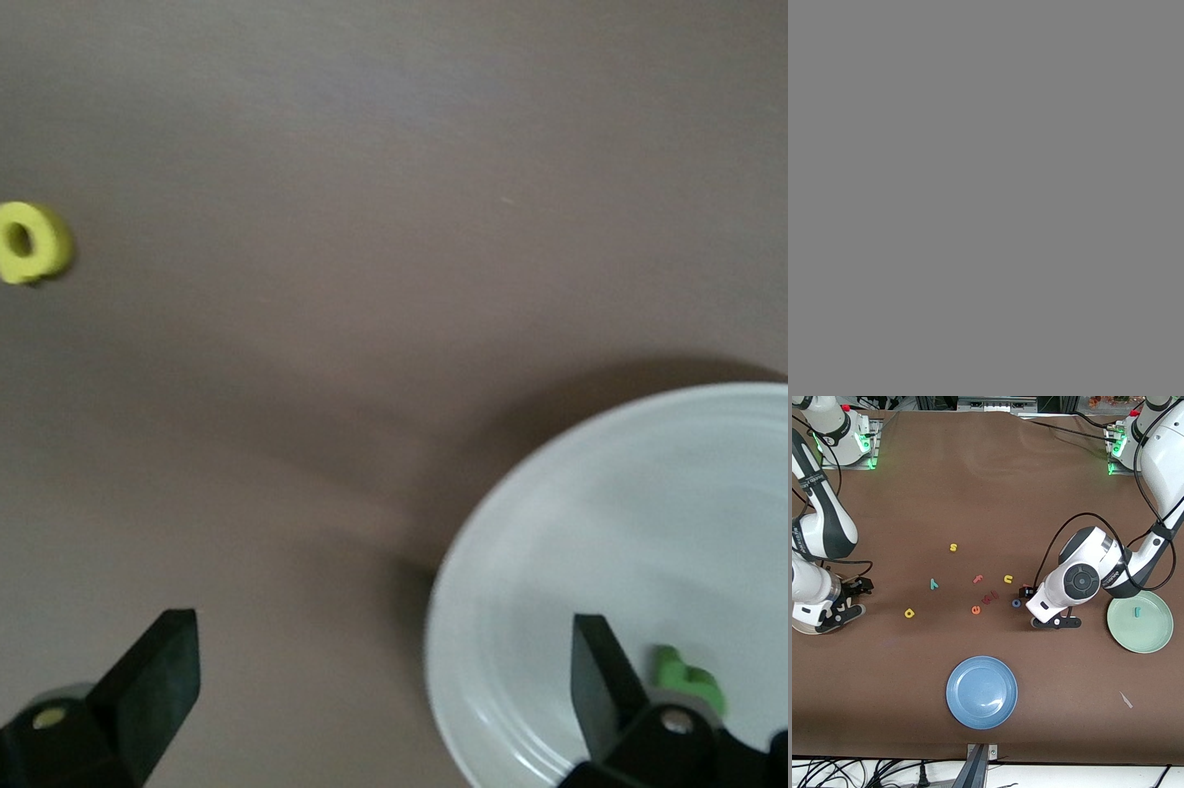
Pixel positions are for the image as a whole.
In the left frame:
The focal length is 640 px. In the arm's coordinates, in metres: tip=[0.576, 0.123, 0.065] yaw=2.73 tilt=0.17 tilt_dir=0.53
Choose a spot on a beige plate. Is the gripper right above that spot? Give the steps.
Beige plate: pixel (757, 492)
Going straight down, the gripper lands at: (419, 511)
Error right in the picture ≈ 0.116 m
Error up in the picture ≈ 0.012 m
Picture right, in the arm's axes = (cos(yaw), sin(yaw)) = (cos(2.73), sin(2.73)) = (-0.916, 0.400)
Picture up, in the arm's axes = (-sin(yaw), cos(yaw)) = (-0.400, -0.916)
Move = error right × picture right + error up × picture up = 0.116 × (-0.916, 0.400) + 0.012 × (-0.400, -0.916) = (-0.111, 0.035) m
Target = tip + move = (0.576, 0.123) + (-0.111, 0.035) = (0.465, 0.158) m
Distance to move = √((-0.111)² + 0.035²) = 0.116 m
Lined up (within 0.02 m)? 0.116 ≥ 0.02, so no
